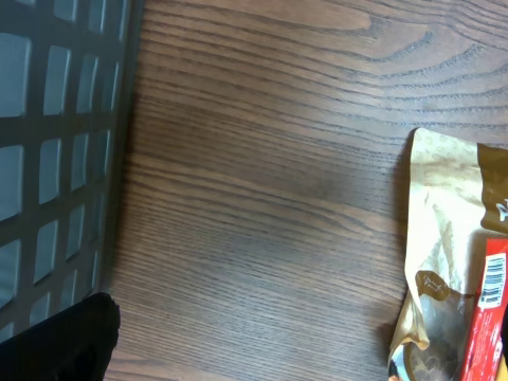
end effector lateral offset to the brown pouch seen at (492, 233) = Right 112 mm
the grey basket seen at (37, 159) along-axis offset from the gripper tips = 65 mm
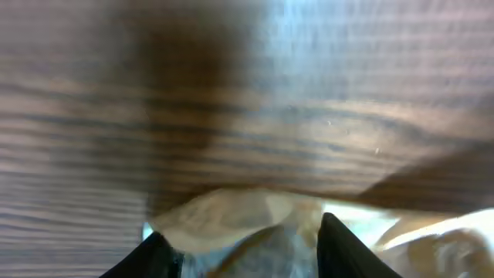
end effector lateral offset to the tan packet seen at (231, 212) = Left 6 mm
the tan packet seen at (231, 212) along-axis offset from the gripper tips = 8 mm
